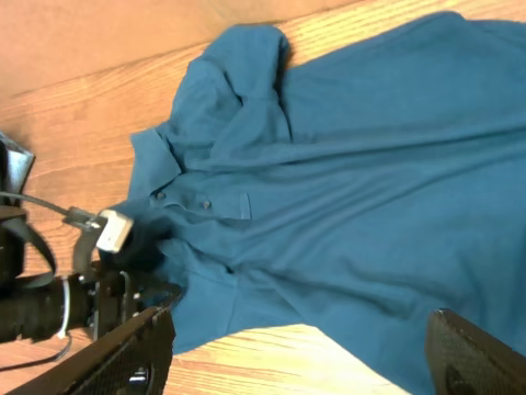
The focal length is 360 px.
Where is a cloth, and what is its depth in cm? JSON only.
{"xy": [387, 182], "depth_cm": 39.7}
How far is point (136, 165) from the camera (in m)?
0.515
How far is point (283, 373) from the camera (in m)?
0.405
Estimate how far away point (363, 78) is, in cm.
42.8
